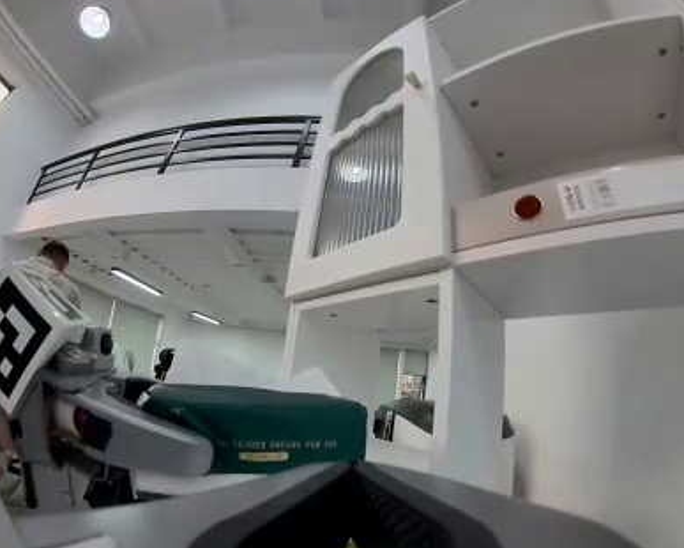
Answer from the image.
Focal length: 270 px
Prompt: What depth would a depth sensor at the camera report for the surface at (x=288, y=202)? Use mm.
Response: 2119 millimeters

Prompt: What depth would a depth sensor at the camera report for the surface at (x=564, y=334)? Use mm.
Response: 821 millimeters

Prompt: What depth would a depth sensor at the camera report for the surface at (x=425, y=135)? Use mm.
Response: 341 millimeters

